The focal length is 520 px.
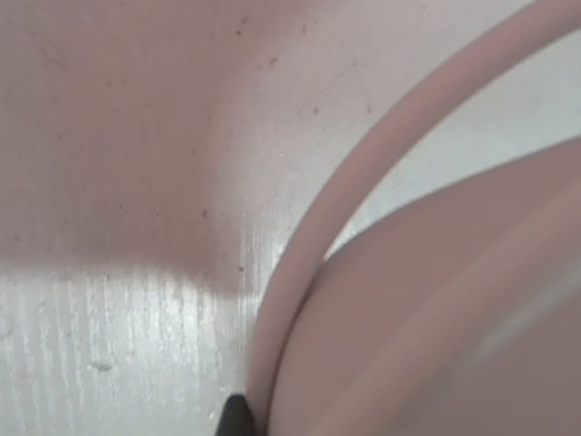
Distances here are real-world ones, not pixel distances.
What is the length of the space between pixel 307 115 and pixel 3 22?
57 millimetres

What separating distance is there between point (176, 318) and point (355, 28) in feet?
0.227

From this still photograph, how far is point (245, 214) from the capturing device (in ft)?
0.358

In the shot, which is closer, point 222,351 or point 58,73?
point 58,73

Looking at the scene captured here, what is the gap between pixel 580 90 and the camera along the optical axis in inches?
4.24

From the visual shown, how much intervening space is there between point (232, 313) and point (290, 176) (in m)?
0.033

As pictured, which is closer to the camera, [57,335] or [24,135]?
[24,135]

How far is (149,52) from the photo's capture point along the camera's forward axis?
9.0 centimetres

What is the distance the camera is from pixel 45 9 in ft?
0.275

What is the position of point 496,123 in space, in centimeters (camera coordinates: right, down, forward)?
(4.2, -1.9, 10.9)

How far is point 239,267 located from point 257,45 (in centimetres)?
4.5

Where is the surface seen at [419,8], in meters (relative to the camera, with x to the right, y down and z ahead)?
(0.024, -0.037, 0.096)

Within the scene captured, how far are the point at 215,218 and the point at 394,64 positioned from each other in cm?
4.6

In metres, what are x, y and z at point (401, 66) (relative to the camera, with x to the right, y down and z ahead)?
(0.022, -0.028, 0.100)

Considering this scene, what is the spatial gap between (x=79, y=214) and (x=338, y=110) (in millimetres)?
55

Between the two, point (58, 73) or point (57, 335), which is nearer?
point (58, 73)

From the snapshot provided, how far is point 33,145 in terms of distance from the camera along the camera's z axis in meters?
0.094

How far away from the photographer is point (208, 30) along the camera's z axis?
0.297ft

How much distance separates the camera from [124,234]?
0.348 ft

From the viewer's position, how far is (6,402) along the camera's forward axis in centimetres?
11.7

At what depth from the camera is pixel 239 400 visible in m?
0.094
